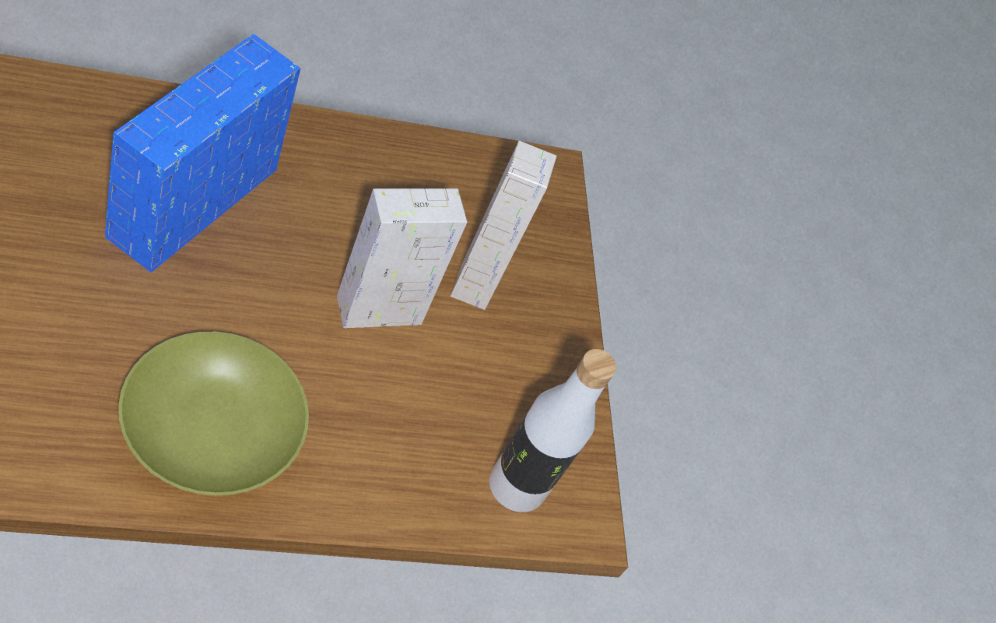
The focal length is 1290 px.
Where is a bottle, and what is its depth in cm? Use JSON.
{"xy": [551, 435], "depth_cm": 114.8}
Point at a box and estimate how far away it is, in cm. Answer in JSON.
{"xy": [503, 223], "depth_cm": 127.4}
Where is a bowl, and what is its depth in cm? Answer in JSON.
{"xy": [213, 413], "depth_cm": 121.8}
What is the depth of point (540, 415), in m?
1.152
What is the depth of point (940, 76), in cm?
312.8
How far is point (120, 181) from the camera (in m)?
1.214
